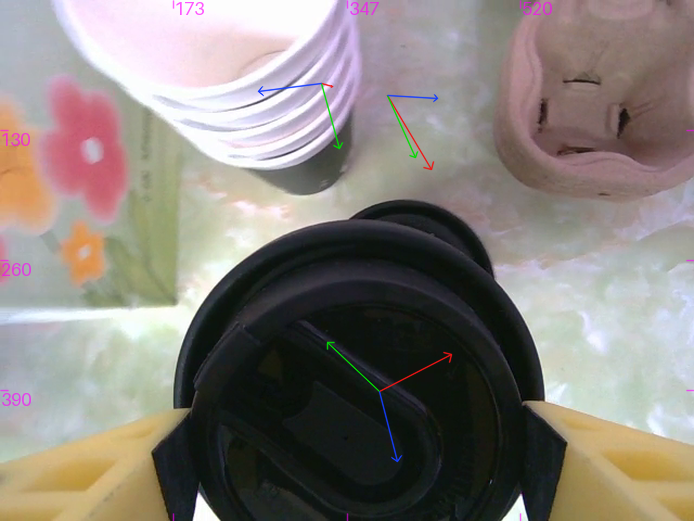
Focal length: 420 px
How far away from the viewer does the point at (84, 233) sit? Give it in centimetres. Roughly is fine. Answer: 20
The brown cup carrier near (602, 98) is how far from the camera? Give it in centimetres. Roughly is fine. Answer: 25
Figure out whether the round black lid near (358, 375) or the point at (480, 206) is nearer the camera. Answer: round black lid near (358, 375)
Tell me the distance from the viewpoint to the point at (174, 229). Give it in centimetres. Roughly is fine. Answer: 30
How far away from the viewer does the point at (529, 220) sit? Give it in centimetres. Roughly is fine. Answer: 28
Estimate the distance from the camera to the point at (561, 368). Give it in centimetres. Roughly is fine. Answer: 27
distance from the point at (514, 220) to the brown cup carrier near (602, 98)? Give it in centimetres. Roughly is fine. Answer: 9
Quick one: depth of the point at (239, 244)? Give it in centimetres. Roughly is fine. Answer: 30
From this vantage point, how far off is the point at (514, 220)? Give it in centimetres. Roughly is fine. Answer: 28
